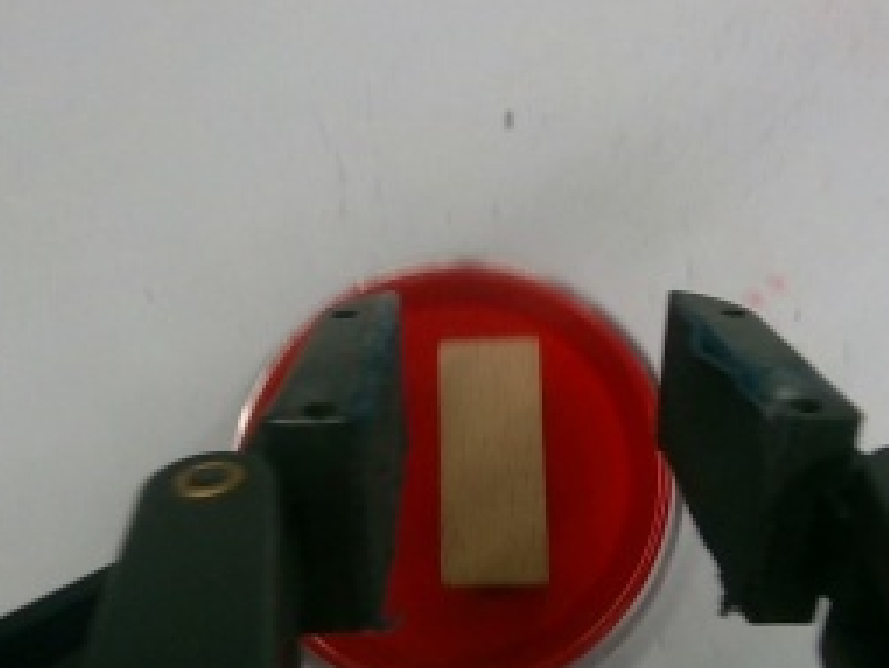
- If a printer prints this photo starting from its bottom edge, which of the red disc or the small wooden block located at [495, 536] gets printed first?
- the red disc
- Cropping slivers off the image's upper edge, which object is lost sooner, the small wooden block located at [495, 536] or the red disc?
- the small wooden block
